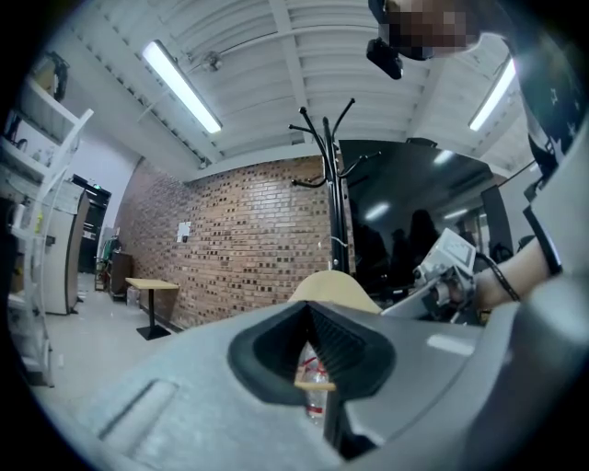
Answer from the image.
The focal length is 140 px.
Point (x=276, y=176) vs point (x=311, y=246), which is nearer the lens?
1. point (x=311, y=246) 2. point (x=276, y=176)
1. point (x=311, y=246)
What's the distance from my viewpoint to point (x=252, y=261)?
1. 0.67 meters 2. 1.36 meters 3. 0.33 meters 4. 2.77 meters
2. 1.36 meters
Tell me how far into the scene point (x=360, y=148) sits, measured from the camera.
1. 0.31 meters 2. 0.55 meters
2. 0.55 meters
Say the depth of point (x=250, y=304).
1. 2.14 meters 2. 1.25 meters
2. 1.25 meters
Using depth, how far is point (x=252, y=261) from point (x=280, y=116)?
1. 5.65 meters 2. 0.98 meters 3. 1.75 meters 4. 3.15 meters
3. 1.75 meters
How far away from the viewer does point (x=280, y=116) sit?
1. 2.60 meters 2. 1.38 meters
2. 1.38 meters
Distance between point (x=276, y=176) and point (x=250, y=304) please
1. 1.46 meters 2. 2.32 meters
1. 1.46 meters
